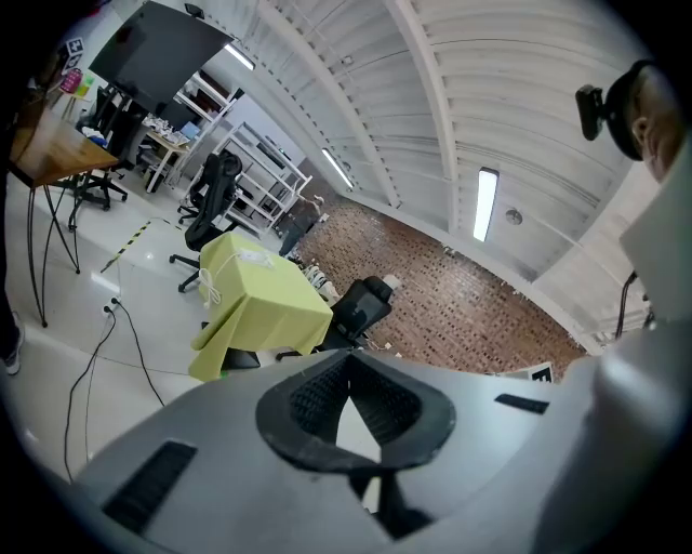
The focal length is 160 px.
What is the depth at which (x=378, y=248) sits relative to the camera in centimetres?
349.4

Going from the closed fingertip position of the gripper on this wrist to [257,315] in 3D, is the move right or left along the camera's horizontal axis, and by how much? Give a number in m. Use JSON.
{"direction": "left", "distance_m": 0.379}

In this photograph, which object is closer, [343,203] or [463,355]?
[463,355]

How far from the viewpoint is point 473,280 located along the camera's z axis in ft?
7.509

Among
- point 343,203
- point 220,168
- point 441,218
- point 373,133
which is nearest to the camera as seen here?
point 220,168

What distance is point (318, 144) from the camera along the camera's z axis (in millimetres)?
3377

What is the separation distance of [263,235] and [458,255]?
4.509m

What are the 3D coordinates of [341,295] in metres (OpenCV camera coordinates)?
(-0.110, 0.562, 3.501)

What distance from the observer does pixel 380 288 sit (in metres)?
1.709

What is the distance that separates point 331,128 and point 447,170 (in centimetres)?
261.9

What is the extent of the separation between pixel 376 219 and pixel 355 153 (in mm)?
1606

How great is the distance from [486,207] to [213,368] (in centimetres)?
253.7

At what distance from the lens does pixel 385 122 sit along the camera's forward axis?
6.103ft

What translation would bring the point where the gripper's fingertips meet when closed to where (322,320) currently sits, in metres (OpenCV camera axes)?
(-0.155, 0.265, 0.881)

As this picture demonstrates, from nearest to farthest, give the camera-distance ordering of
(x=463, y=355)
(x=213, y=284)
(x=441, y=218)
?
(x=213, y=284) → (x=463, y=355) → (x=441, y=218)

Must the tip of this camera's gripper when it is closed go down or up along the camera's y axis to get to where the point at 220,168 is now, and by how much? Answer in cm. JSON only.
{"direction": "up", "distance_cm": 74.7}

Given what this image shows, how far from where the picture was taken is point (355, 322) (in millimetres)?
1631

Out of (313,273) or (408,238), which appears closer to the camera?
(408,238)

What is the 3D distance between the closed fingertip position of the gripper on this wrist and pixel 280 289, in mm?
757

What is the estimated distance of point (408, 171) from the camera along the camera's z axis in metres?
2.322

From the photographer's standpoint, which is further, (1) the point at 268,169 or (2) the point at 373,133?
(1) the point at 268,169

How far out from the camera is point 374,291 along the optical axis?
170.7 cm

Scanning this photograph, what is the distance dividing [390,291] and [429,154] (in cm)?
198.3

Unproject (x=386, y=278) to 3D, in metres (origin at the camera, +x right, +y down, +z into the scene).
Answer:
(0.727, 0.155, 2.887)

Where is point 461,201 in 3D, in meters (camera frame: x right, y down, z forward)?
(1.807, -1.074, 2.149)

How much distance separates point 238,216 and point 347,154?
2.921 meters

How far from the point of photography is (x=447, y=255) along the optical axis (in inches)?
105.19
